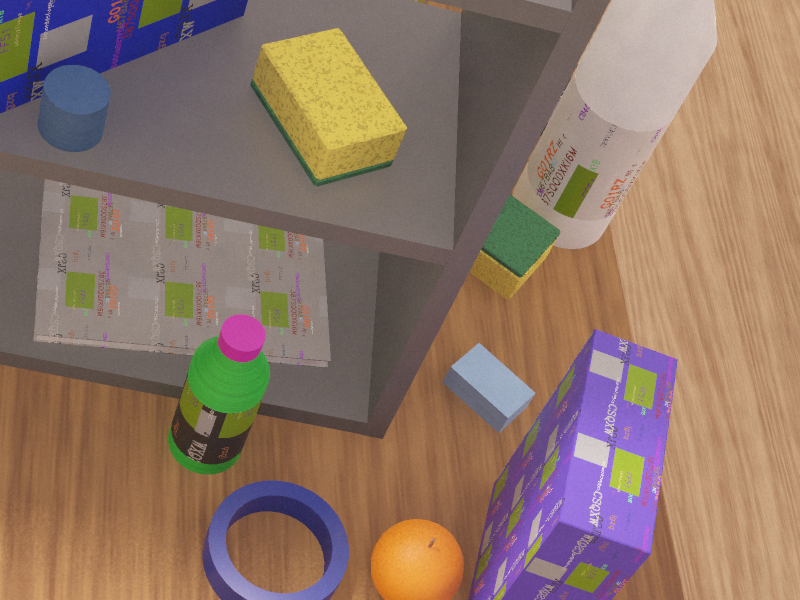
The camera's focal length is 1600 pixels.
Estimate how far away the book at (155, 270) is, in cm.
123.2
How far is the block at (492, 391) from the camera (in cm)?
126.4
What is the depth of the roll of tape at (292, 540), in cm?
114.1
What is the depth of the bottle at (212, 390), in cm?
110.1
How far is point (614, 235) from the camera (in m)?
2.72
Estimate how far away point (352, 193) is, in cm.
104.0
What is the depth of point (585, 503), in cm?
97.3
